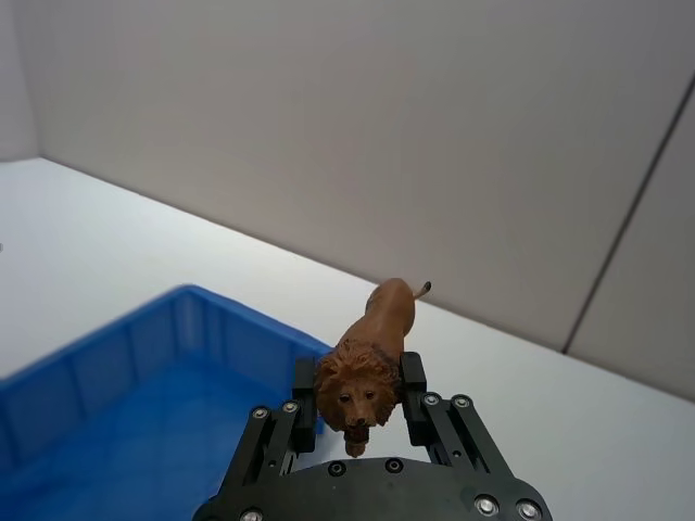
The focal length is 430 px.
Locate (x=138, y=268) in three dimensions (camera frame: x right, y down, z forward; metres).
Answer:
(-0.258, 0.010, 0.531)

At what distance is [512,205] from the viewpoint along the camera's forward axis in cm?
45.9

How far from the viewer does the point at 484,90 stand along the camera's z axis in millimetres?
431

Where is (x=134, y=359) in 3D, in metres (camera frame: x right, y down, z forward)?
(-0.173, 0.081, 0.349)

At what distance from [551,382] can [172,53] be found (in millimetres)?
638

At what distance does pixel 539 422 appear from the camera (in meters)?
0.390

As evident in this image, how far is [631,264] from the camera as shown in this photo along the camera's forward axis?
1.395ft

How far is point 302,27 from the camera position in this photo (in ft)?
1.630

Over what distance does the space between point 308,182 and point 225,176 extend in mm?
146

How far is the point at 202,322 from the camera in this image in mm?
388

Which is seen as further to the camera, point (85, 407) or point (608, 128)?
point (608, 128)

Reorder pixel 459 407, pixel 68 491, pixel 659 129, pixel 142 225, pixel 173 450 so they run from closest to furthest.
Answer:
pixel 459 407 < pixel 68 491 < pixel 173 450 < pixel 659 129 < pixel 142 225

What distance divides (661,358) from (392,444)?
0.312m

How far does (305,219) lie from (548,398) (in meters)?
0.366

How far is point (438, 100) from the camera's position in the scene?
0.455 meters

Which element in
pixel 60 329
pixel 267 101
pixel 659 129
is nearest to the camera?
pixel 659 129

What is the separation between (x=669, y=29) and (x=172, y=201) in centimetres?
66.5

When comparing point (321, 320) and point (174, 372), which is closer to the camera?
point (174, 372)

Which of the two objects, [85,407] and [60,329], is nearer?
[85,407]

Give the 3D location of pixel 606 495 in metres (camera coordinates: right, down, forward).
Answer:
(0.204, 0.183, 0.331)

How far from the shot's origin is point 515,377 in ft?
1.450

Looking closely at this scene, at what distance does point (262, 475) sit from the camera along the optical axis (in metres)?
0.111

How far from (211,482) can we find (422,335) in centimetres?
27.1
